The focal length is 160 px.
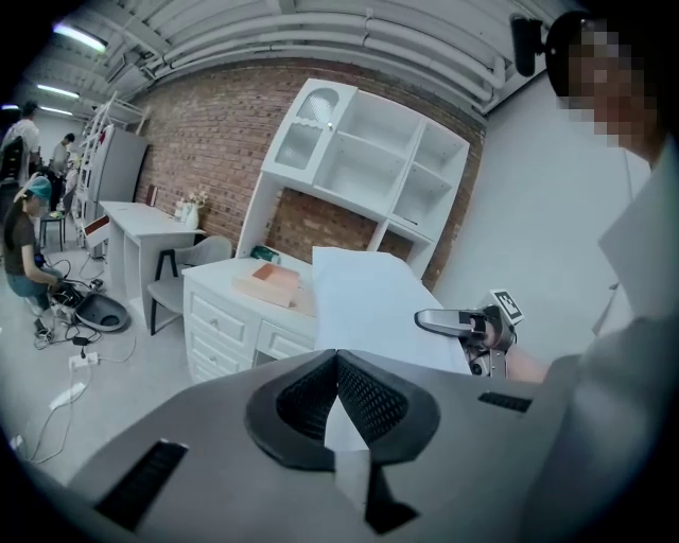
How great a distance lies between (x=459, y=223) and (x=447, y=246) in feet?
0.687

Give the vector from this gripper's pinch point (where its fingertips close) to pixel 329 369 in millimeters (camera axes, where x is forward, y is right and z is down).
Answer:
(-15, -12, 10)

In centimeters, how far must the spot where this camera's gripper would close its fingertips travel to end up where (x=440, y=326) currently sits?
14.8

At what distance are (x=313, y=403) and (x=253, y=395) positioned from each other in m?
0.042

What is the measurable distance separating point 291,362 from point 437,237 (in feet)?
2.965

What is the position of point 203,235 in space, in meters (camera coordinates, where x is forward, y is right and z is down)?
(1.105, -1.113, -0.306)

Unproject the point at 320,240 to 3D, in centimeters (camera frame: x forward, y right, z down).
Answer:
(110.0, -10.5, -22.4)

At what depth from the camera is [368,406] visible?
0.238 ft

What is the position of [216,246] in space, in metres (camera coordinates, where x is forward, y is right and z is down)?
(1.016, -0.874, -0.189)

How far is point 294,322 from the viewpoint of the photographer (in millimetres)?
534

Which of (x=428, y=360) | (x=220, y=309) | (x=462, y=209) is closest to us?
(x=428, y=360)

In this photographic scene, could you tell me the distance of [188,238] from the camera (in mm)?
958

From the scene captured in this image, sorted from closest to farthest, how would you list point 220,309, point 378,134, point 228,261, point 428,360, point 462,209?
1. point 428,360
2. point 220,309
3. point 228,261
4. point 378,134
5. point 462,209

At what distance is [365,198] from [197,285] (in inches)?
38.94

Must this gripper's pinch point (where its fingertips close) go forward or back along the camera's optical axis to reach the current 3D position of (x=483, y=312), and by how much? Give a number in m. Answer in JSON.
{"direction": "forward", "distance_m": 0.067}

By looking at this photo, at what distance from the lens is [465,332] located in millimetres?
172

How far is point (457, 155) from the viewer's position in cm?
69.5

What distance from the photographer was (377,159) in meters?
0.795

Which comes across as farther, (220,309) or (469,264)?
(469,264)

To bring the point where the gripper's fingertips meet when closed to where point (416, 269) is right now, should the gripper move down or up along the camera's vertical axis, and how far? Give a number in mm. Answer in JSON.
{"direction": "up", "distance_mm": 67}

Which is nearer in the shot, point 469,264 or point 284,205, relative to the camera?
point 469,264

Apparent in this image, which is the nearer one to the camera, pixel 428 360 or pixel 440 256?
pixel 428 360

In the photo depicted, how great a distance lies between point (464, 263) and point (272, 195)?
4.342 feet

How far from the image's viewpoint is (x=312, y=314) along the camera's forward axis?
2.070 ft

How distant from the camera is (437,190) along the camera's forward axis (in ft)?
2.622

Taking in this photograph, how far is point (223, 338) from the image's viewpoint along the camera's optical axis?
21.47 inches

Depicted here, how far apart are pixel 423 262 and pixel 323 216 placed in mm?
701
